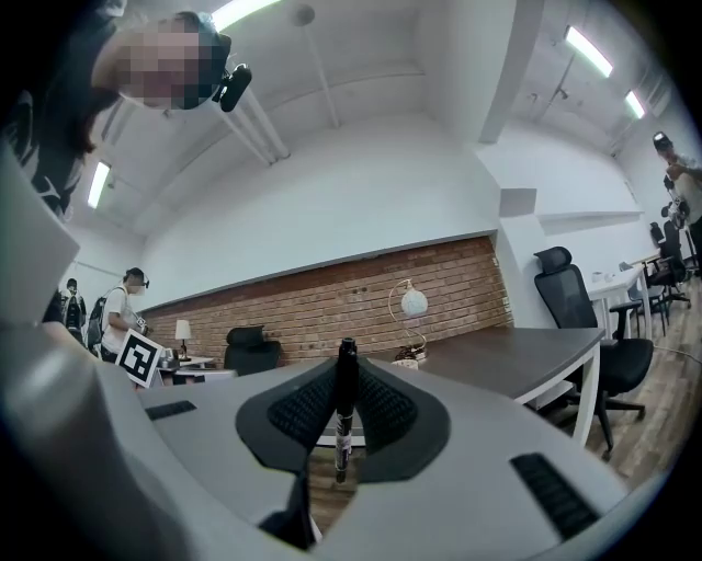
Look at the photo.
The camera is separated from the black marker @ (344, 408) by 100 millimeters.
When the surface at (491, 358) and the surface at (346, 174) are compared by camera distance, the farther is the surface at (346, 174).
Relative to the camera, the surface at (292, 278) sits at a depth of 1328 millimeters.
